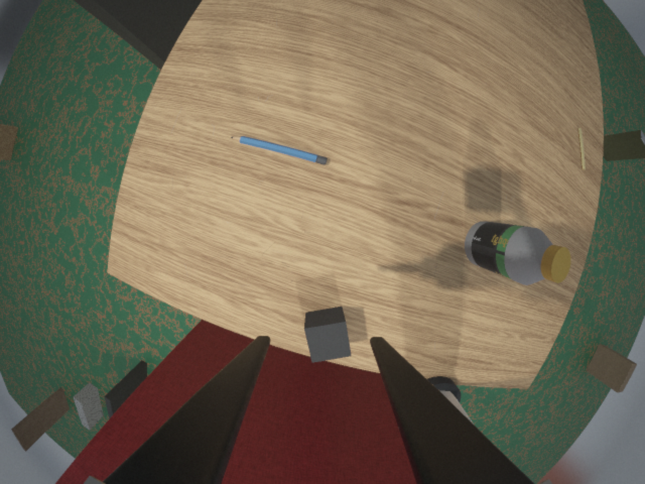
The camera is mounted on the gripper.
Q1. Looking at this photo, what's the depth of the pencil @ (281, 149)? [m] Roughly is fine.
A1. 0.25 m from the camera.

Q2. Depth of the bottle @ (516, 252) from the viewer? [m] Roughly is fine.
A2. 0.18 m from the camera.

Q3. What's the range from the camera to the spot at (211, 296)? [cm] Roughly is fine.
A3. It's roughly 27 cm from the lens.

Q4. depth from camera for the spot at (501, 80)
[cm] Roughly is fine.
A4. It's roughly 24 cm from the lens.

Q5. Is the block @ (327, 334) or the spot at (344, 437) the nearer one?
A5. It looks like the block @ (327, 334) is nearer.

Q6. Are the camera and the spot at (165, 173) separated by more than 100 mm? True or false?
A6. True.

